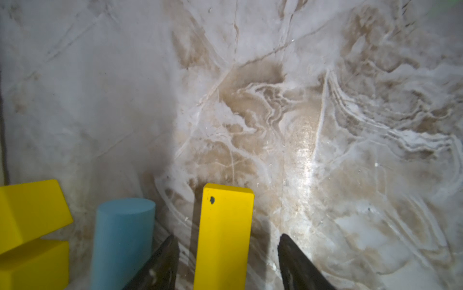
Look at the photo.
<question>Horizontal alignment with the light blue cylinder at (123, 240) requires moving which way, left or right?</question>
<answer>In this image, the light blue cylinder at (123, 240) sits on the gripper's left.</answer>
